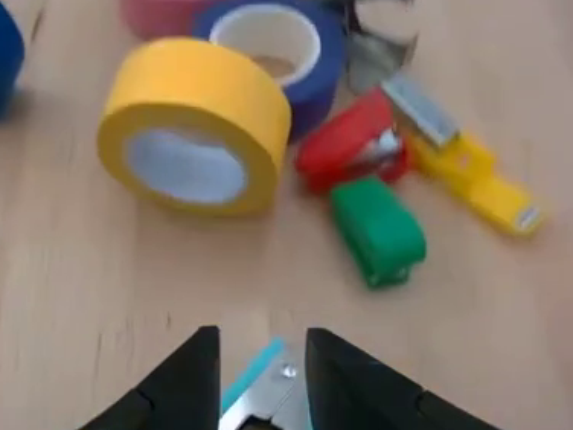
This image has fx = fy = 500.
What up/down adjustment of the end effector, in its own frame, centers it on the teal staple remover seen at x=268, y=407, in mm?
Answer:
Down: 42 millimeters
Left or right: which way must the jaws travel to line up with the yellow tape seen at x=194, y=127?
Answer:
Left
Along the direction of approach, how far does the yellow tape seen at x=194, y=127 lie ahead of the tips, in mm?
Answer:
51 millimeters
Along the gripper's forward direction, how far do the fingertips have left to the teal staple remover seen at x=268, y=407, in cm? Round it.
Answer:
4 centimeters
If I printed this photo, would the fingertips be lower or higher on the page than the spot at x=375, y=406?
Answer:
Higher
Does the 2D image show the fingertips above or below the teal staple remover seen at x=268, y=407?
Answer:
Above
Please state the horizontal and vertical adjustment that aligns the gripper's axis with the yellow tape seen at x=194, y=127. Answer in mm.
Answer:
Left: 18 millimeters / up: 43 millimeters
